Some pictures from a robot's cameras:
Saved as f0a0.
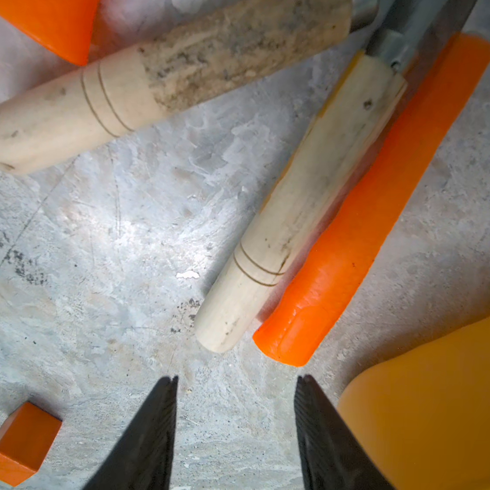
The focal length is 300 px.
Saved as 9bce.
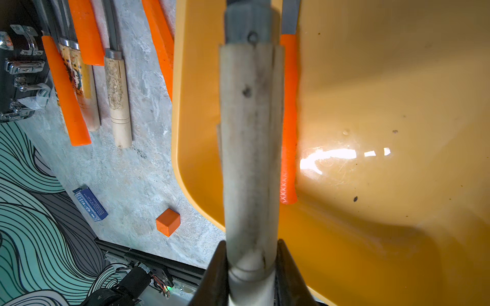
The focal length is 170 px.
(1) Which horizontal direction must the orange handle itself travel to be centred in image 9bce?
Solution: right
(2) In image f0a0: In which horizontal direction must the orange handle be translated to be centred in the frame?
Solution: left
